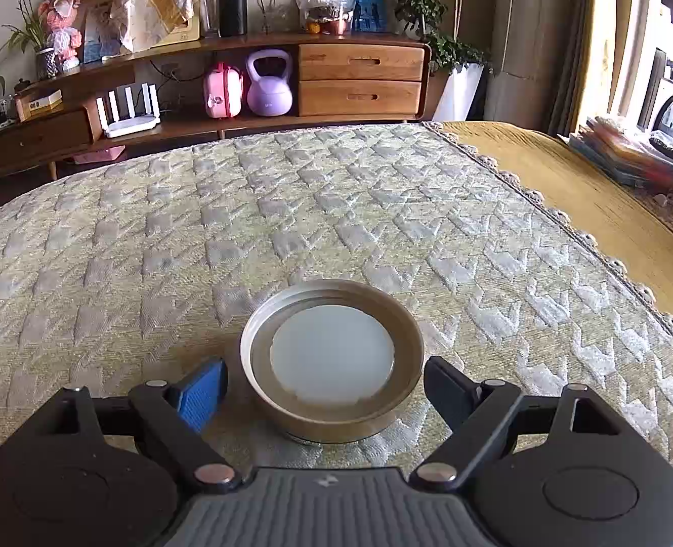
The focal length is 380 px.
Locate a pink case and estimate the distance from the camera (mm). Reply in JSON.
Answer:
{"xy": [223, 91], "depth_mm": 1231}

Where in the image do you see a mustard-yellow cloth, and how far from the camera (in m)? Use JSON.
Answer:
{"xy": [598, 207], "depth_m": 0.311}

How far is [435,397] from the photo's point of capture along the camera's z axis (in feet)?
0.39

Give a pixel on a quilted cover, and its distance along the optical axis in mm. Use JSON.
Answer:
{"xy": [330, 217], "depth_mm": 263}

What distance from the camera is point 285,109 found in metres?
1.33

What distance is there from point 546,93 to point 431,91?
538 mm

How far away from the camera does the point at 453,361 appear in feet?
0.57

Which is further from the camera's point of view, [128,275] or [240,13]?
[240,13]

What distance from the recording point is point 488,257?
0.24 m

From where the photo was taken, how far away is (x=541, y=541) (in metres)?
0.04

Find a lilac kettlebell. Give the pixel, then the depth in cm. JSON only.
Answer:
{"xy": [269, 85], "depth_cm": 126.1}

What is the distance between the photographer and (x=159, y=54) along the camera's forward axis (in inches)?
44.54

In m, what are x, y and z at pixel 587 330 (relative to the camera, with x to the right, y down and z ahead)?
(0.151, 0.034, 0.190)

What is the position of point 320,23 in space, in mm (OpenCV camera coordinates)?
(-56, -976, 1249)

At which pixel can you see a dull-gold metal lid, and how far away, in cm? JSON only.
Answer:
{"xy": [330, 420], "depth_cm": 13.0}

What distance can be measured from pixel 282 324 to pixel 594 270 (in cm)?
22.7

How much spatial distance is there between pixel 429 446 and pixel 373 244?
135 millimetres

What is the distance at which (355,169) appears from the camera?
0.32 metres

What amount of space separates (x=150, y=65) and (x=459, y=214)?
5.121 ft

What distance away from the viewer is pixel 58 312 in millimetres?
182

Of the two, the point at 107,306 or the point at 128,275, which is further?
the point at 128,275

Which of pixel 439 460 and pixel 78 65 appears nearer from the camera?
pixel 439 460
